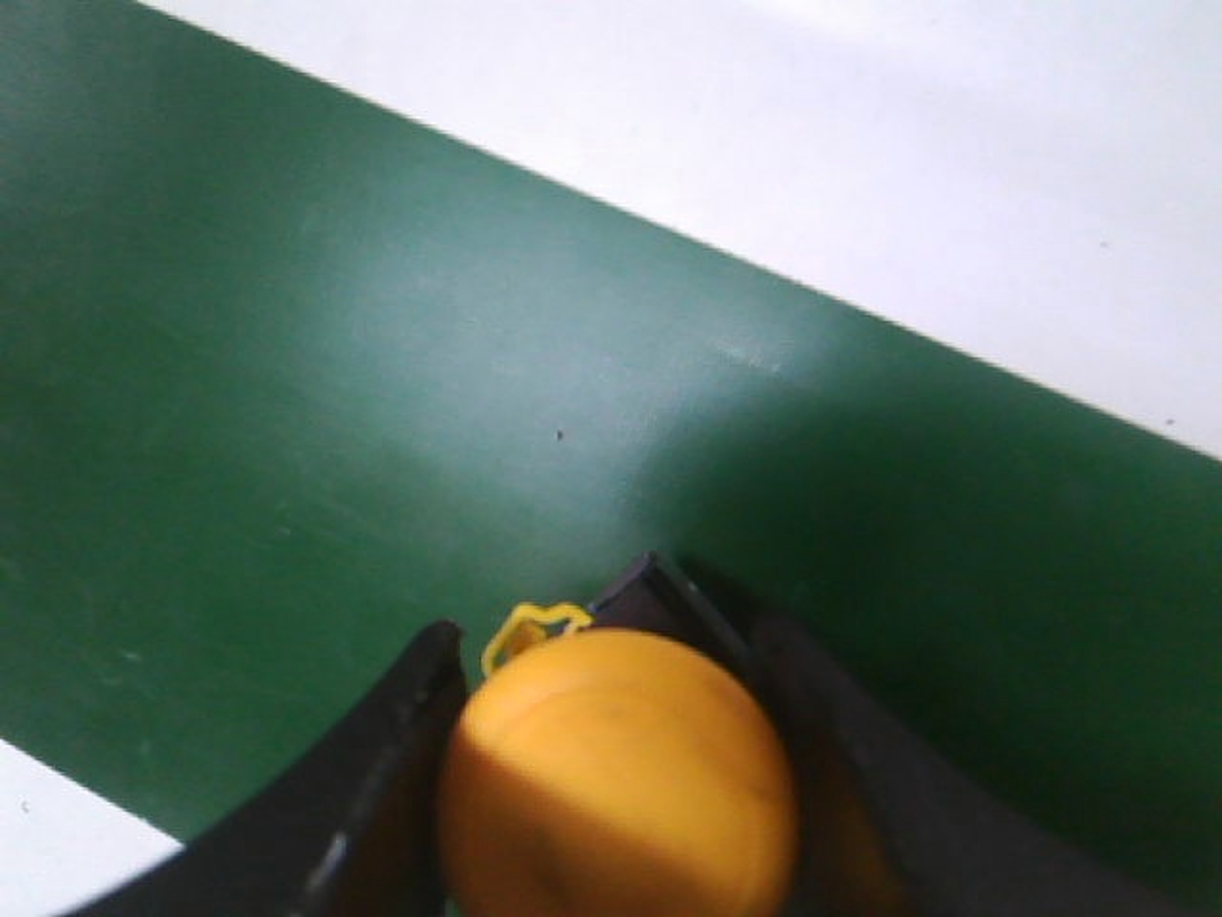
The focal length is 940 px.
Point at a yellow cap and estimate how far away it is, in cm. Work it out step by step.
Position in the image: (617, 784)
Edges: (443, 772), (789, 772)
Span in the image = 789 - 443 = 346 px
True span ≈ 3.4 cm
Distance = focal length × true span / span in the image = 940 × 3.4 / 346 = 9.2 cm
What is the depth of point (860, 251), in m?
0.233
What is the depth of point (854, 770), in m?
0.081
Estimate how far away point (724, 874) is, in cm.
8.5
